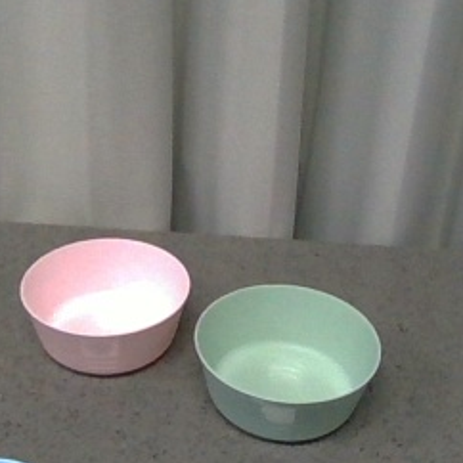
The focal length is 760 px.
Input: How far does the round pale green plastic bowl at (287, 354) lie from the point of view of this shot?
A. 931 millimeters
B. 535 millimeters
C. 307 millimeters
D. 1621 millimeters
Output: B
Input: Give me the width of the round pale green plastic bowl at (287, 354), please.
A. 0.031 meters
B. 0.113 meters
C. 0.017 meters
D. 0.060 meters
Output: B
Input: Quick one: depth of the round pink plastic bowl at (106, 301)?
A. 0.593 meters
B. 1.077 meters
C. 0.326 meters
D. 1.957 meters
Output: A
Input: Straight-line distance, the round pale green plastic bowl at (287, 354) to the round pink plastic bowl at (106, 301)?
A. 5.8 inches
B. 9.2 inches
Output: A
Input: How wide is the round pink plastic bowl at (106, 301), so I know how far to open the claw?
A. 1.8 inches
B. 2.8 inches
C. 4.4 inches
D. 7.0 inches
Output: C
